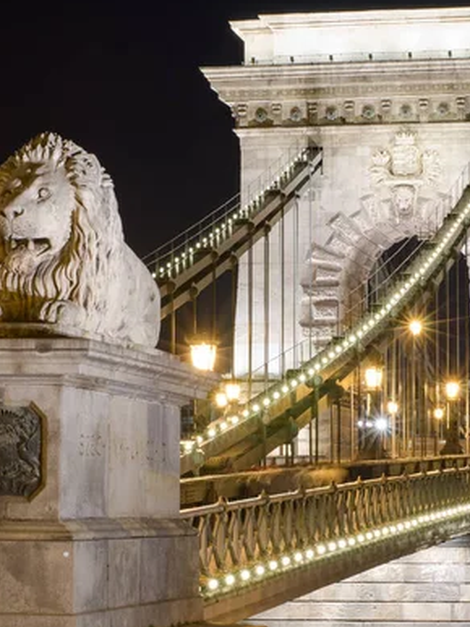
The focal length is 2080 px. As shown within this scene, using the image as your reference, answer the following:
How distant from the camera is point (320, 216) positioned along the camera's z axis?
60476 millimetres

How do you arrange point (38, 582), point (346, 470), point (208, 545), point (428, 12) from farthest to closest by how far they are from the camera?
point (428, 12), point (346, 470), point (208, 545), point (38, 582)

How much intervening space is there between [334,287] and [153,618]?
47.8 metres

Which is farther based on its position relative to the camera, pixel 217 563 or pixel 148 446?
pixel 217 563

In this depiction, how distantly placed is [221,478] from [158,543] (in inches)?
529

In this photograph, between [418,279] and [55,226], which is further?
[418,279]

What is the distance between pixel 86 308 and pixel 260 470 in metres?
20.3

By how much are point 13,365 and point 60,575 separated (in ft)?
3.86

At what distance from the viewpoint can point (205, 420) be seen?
42504mm

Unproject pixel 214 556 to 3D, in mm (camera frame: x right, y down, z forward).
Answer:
(-180, 2158, 18421)

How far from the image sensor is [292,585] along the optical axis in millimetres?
21328

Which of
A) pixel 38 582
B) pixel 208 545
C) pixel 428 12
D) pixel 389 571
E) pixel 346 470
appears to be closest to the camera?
pixel 38 582

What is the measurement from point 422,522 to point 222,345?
37.5 meters

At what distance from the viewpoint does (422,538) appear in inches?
1167

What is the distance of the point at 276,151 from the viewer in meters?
61.0

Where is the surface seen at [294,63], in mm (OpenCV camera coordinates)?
(1733, -7304, 61086)

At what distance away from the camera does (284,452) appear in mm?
51939

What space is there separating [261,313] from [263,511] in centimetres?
4001

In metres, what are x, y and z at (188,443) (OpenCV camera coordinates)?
(-0.74, 2.08, 33.32)

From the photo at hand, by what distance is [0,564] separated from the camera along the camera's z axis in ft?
37.0

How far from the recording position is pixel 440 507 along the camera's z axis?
104 feet

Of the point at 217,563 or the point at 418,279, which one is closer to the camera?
the point at 217,563

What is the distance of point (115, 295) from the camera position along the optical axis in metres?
12.2
